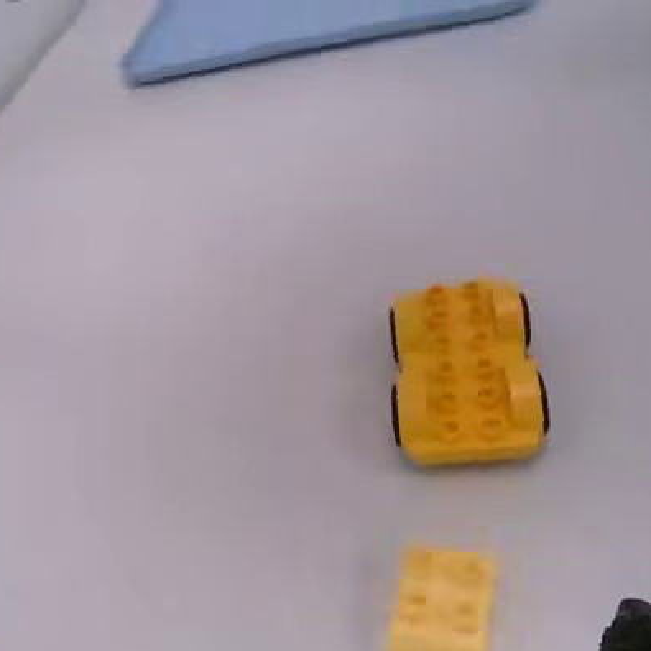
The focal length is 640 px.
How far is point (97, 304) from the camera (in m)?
0.400
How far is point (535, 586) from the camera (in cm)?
23.1
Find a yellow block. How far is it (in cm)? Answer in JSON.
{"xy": [441, 612], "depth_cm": 21.3}
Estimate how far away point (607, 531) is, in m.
0.237
